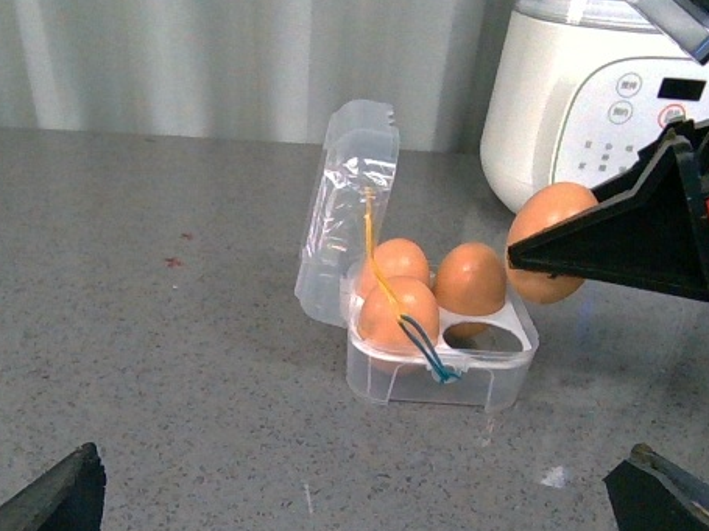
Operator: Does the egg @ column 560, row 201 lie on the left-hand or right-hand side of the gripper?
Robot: Right.
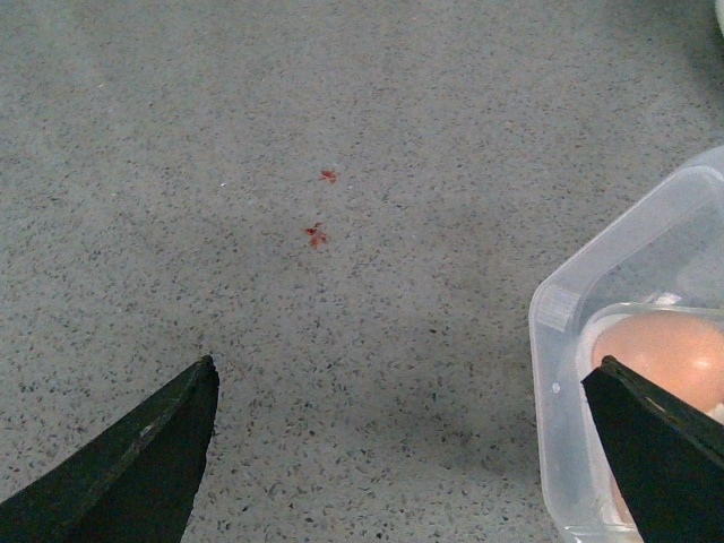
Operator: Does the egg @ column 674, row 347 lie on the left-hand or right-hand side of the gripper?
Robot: Right.
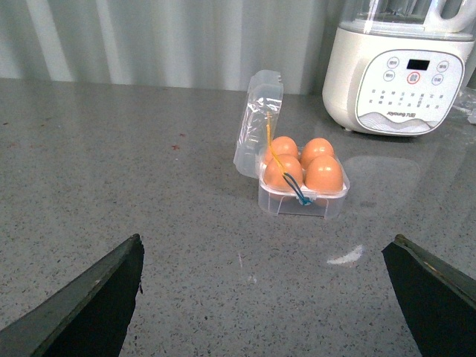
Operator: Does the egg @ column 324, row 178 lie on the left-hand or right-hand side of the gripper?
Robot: Right.
